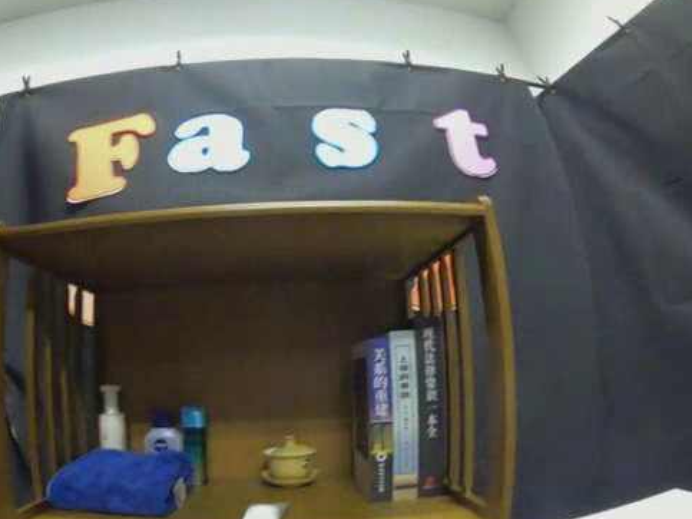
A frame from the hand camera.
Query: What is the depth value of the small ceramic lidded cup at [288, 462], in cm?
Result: 61.9
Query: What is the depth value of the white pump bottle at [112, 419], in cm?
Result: 64.2
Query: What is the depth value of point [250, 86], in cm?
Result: 159.4
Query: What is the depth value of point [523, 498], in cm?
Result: 112.0
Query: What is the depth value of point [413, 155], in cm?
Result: 151.4
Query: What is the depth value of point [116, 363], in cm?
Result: 70.5
